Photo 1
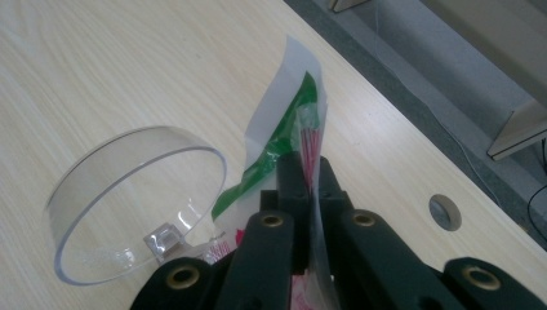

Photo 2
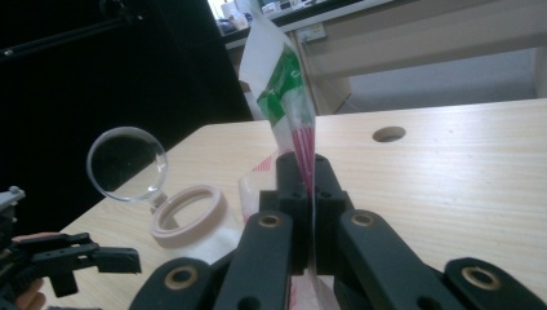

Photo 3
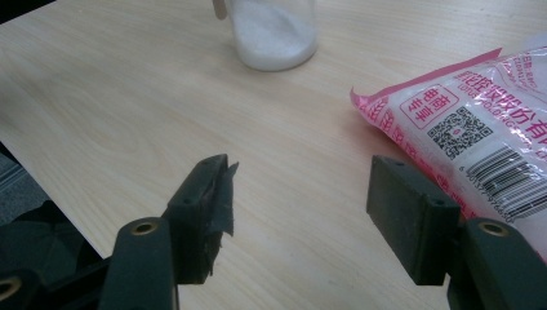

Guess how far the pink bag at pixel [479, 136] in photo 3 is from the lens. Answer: Approx. 129 mm.
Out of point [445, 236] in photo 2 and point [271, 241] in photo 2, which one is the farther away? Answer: Point [445, 236] in photo 2.
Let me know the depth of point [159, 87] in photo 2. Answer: Approx. 1271 mm.
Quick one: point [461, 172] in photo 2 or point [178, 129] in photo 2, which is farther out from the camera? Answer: Point [178, 129] in photo 2.
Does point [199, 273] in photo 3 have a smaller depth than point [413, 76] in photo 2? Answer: Yep.
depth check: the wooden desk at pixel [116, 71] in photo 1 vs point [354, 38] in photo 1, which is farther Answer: Point [354, 38] in photo 1.
